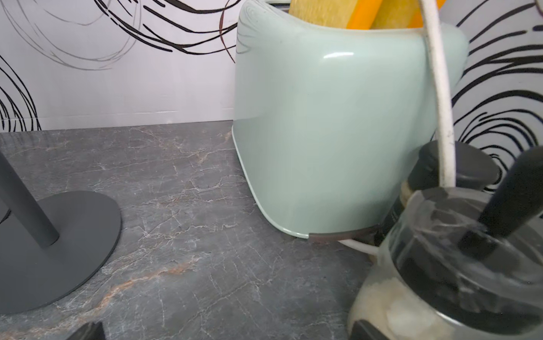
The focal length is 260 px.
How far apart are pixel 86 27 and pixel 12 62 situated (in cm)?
14.3

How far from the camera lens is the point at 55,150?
0.341m

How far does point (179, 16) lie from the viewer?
1.256 feet

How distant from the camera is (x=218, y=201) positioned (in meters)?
0.290

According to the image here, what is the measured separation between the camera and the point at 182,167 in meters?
0.333

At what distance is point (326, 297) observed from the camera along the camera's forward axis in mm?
216

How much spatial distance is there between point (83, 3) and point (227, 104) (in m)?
0.257

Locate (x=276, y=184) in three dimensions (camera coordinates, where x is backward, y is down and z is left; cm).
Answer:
(-22.6, 1.2, -0.3)

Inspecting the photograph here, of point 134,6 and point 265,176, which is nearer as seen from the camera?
point 265,176

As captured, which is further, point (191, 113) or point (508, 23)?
point (191, 113)

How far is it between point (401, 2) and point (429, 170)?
0.331 feet

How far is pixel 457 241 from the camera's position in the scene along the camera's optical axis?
0.126 metres

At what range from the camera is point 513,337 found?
0.401 feet

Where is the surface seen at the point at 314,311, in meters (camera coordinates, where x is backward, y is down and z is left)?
(-0.206, 0.105, -0.032)

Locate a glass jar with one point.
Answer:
[462,277]

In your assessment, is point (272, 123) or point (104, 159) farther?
point (104, 159)

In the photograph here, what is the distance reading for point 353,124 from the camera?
18.1 cm

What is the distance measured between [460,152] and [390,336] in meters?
0.118
